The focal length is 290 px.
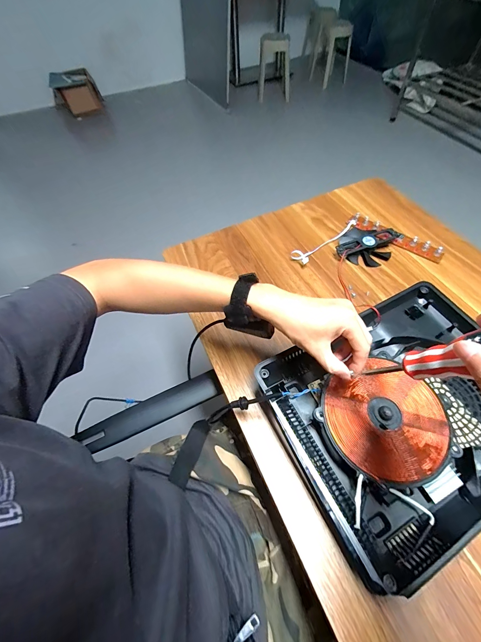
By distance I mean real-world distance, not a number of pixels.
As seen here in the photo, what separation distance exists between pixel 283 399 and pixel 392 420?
14.3cm

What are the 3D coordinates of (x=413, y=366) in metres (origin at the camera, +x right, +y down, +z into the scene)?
(0.149, 0.038, 0.248)

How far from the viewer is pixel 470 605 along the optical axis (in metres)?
0.329

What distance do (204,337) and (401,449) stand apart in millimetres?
324

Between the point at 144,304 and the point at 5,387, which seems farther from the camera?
the point at 144,304

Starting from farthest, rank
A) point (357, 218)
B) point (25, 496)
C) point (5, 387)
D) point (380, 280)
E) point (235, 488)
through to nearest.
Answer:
point (357, 218) > point (380, 280) > point (235, 488) > point (5, 387) > point (25, 496)

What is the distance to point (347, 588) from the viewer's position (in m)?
0.336

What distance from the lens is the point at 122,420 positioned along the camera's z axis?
538mm

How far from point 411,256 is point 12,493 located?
0.687m

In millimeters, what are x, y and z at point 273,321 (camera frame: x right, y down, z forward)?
(41, -1, 347)

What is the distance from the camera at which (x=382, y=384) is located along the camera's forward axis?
0.400 meters

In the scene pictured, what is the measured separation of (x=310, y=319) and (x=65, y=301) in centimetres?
28.0

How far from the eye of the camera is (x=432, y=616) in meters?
0.332

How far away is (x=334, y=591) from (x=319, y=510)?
0.242 feet

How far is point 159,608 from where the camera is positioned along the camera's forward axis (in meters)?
0.310

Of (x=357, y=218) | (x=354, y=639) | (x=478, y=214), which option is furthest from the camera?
(x=478, y=214)

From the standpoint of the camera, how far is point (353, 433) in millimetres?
373

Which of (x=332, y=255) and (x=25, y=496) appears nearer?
(x=25, y=496)

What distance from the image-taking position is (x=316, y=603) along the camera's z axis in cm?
45.0

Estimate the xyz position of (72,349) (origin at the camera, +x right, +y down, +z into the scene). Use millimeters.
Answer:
(-193, 31, 339)

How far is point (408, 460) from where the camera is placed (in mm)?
352

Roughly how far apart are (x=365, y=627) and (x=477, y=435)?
26.2 cm
